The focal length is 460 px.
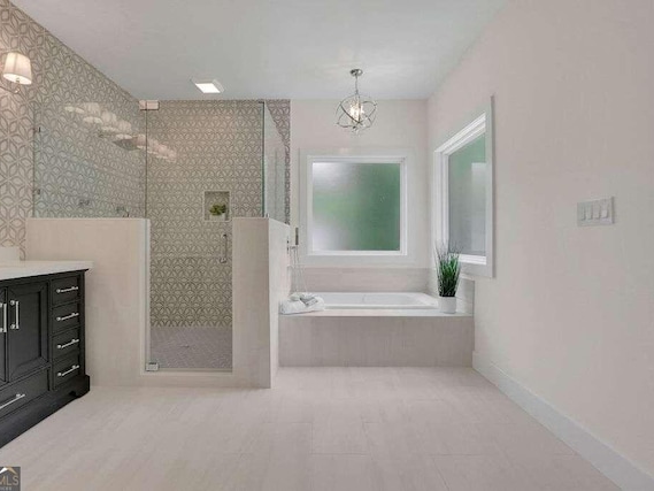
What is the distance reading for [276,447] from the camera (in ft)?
7.34

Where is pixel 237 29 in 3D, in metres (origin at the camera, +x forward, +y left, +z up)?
(3.36, 0.65, 1.57)

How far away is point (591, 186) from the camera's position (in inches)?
86.0

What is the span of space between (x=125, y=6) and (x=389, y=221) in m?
3.24

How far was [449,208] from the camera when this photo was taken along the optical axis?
4.70 meters

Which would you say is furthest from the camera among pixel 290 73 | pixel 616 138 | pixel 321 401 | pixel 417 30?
pixel 290 73

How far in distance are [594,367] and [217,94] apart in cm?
406

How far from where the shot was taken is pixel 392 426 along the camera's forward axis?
2.53 metres

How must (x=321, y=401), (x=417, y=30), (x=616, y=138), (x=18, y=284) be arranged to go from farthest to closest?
(x=417, y=30), (x=321, y=401), (x=18, y=284), (x=616, y=138)

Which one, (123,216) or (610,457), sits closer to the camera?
(610,457)

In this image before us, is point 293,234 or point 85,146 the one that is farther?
point 293,234

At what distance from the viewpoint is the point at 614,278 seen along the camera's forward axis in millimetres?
2017

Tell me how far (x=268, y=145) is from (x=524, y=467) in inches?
110

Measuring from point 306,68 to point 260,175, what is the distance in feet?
3.94

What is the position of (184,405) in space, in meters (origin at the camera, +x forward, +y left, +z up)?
(2.82, 0.87, -0.98)

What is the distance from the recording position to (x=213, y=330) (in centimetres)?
344

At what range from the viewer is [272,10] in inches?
122

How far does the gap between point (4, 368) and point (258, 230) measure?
1.64 meters

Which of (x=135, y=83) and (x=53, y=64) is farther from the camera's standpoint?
(x=135, y=83)

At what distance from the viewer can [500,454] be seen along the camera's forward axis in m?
2.20

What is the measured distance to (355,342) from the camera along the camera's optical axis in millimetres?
3726

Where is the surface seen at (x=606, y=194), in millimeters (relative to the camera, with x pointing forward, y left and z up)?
(2078, -1229, 223)

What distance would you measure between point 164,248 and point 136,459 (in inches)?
66.7
